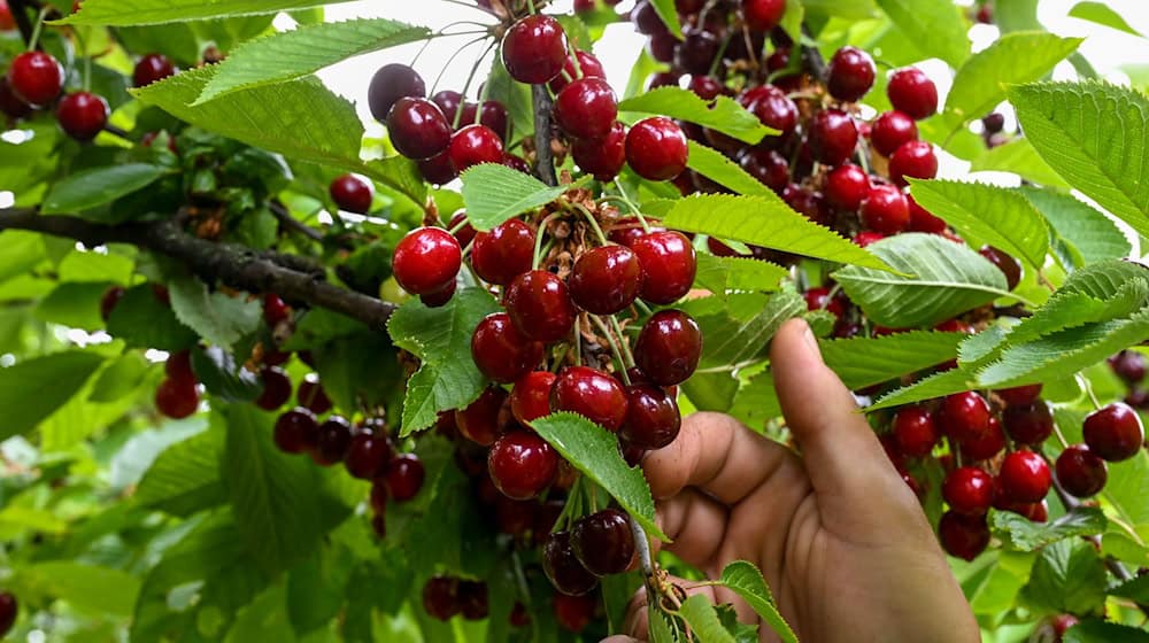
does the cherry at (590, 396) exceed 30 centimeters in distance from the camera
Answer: yes
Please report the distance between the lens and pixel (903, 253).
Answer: approx. 60.7 centimeters
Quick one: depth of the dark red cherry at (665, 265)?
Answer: approx. 49.5 centimeters
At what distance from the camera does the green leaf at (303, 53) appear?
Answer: approx. 49.1 centimeters
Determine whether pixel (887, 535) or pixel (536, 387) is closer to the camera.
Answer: pixel (536, 387)
